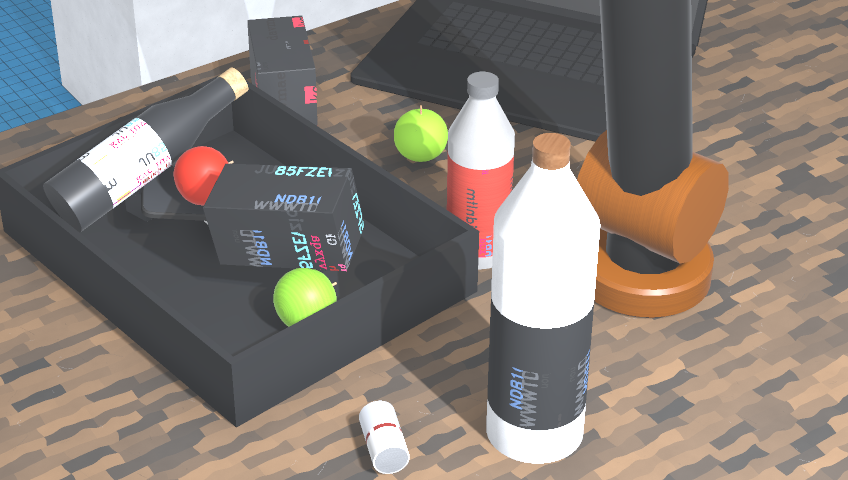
- Distance of the battery from the lens?
a. 3 feet b. 5 feet c. 8 feet
- b
- is the bottle at (542, 309) over 0.2 feet wide
a. No b. Yes
- b
- Next: the bottle at (542, 309) or the box at (284, 63), which is closer to the camera?
a. the bottle b. the box
- a
